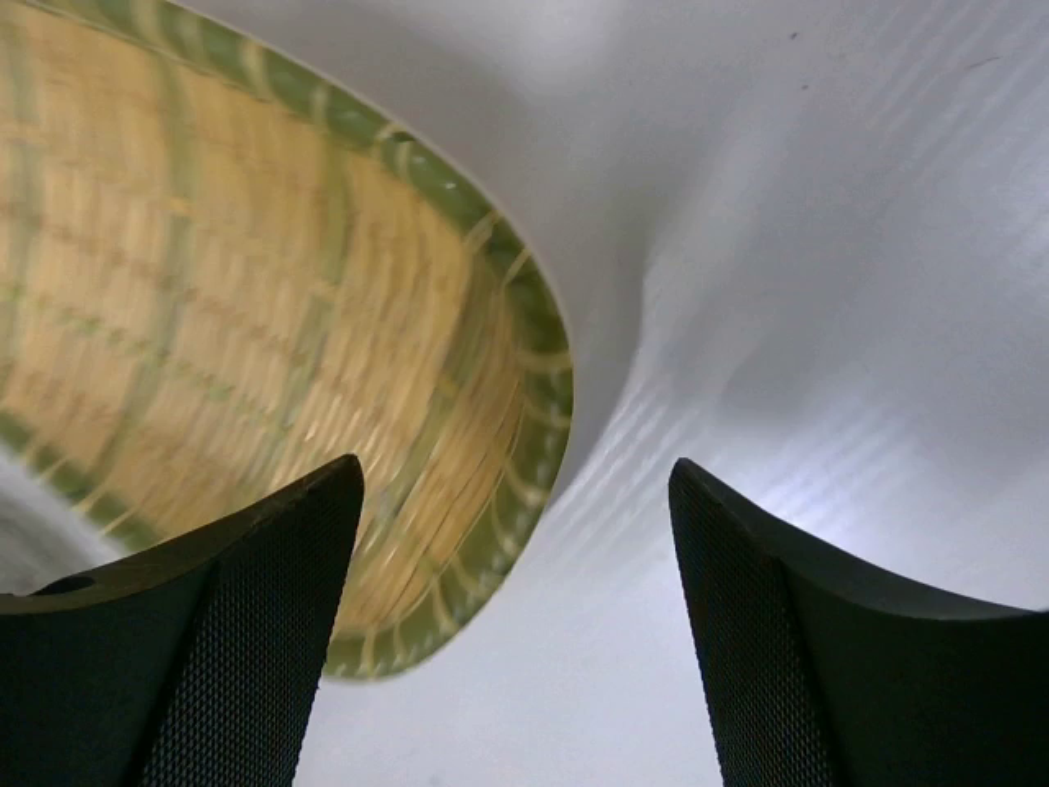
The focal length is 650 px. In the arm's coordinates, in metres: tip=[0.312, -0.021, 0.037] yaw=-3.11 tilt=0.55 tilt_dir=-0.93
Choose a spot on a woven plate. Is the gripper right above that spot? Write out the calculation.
Woven plate: at (256, 287)
Going straight down, the gripper lands at: (513, 471)
Error right in the picture ≈ -0.083 m
Error up in the picture ≈ 0.032 m
Picture right, in the arm's axes = (cos(yaw), sin(yaw)) = (cos(-3.11), sin(-3.11)) = (-1.000, -0.032)
Picture up, in the arm's axes = (-sin(yaw), cos(yaw)) = (0.032, -1.000)
Move = error right × picture right + error up × picture up = -0.083 × (-1.000, -0.032) + 0.032 × (0.032, -1.000) = (0.084, -0.029) m
Goal = tip + move = (0.312, -0.021) + (0.084, -0.029) = (0.396, -0.050) m
Distance to move = √(0.084² + (-0.029)²) = 0.089 m
Lined up (within 0.02 m)? 0.089 ≥ 0.02, so no
